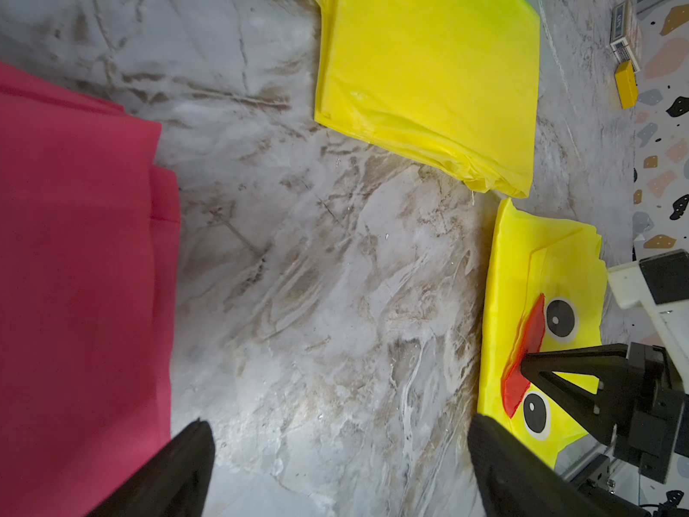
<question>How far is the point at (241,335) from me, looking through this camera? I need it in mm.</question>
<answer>151 mm</answer>
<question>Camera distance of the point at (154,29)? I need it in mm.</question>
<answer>132 mm</answer>
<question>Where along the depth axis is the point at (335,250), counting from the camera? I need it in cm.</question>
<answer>18.2 cm</answer>
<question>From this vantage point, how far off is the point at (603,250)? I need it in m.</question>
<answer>0.438 m</answer>
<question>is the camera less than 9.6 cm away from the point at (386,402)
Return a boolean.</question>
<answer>false</answer>
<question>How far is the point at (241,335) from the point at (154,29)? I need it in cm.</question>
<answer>13.9 cm</answer>
